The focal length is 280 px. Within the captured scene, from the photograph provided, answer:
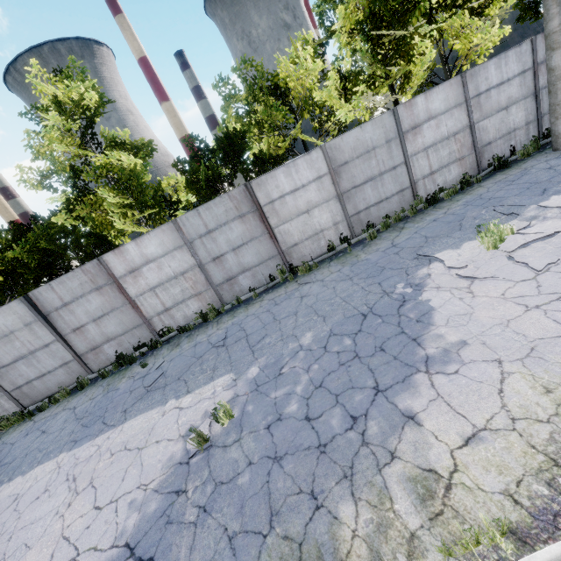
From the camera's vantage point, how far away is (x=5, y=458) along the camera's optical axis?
26.9 ft

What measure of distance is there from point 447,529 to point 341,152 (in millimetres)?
10104

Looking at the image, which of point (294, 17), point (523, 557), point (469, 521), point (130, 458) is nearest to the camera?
point (523, 557)

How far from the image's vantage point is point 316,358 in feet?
19.8

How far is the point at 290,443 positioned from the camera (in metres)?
4.52

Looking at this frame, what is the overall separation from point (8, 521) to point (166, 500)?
4239mm

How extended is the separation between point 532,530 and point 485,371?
1.94 metres

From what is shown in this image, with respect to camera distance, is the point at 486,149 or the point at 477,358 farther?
the point at 486,149

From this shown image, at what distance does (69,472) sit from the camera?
20.9 feet

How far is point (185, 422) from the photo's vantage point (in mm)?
6109

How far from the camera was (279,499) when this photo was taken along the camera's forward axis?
3850 millimetres

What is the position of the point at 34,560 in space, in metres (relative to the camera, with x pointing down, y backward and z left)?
(4.72, -4.73, 4.14)

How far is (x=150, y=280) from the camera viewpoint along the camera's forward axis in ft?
34.0

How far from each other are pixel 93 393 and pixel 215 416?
6520 millimetres

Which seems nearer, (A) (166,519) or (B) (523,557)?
(B) (523,557)

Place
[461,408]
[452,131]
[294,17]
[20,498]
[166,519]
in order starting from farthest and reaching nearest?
[294,17], [452,131], [20,498], [166,519], [461,408]

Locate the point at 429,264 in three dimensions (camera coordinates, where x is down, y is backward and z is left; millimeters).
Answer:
(-421, -7285, -3859)

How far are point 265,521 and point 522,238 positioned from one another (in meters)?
7.55

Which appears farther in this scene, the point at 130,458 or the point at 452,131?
the point at 452,131

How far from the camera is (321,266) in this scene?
33.6ft

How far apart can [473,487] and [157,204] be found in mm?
12292

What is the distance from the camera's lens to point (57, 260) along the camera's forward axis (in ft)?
37.9

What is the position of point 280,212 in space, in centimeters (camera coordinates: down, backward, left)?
(-248, -1025, 2)
